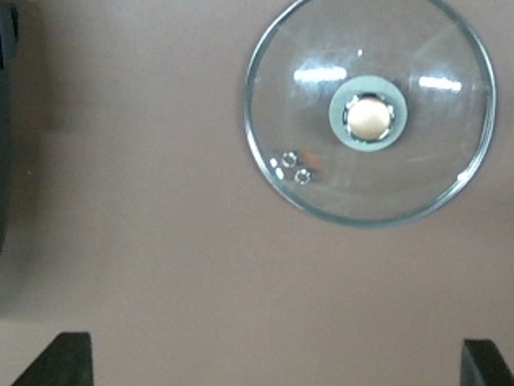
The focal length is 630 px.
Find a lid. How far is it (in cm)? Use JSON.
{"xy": [370, 89], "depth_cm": 55.6}
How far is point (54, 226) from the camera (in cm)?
64.2
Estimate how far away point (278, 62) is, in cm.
60.1
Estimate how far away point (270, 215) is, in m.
0.631
